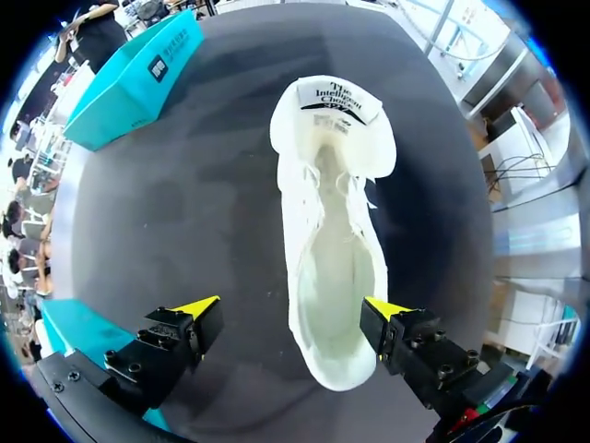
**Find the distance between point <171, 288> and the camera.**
about 22.7 centimetres

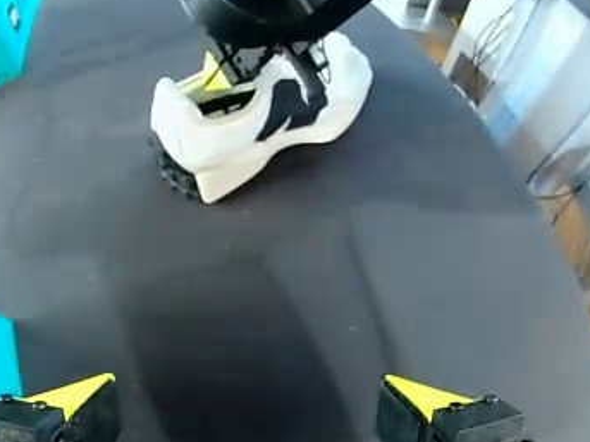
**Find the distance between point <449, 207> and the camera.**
about 39.5 centimetres

